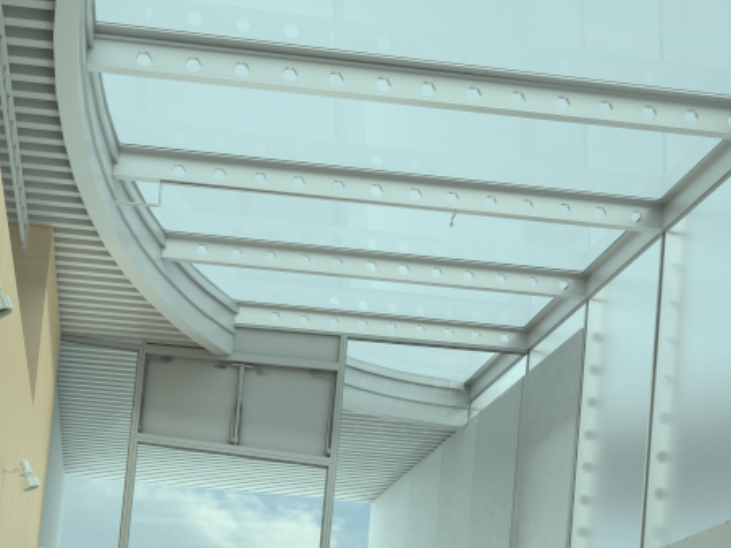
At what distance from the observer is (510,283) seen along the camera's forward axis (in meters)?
13.0

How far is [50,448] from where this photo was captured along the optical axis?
13.4 metres

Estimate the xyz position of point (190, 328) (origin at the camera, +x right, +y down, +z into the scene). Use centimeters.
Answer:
(-163, 51, 1322)

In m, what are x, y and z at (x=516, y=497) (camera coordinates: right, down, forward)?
(1.55, 2.21, 14.06)

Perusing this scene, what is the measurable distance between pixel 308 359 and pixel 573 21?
19.3 feet

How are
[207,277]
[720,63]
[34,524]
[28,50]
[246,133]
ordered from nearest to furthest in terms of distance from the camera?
[28,50] → [720,63] → [246,133] → [34,524] → [207,277]

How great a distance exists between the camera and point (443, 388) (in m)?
14.4

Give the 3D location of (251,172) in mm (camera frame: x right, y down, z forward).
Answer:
(-861, -718, 11021)

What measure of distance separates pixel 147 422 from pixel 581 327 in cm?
427

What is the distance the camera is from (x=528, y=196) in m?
11.4

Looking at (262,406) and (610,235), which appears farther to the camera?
(262,406)

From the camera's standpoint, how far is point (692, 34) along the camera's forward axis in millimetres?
9191

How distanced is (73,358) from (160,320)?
3.53 ft

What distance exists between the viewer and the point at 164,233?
1242 cm

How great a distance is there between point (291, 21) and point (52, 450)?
586cm

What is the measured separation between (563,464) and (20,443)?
17.8 feet

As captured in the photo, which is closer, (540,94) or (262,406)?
(540,94)

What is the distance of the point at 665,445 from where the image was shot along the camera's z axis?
10.6 m

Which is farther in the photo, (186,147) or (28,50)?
(186,147)

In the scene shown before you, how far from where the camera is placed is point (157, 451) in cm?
1358

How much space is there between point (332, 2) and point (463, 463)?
6.37 meters

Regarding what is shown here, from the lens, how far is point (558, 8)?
8942 millimetres

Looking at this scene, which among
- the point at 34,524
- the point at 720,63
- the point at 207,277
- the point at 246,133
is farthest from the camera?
the point at 207,277
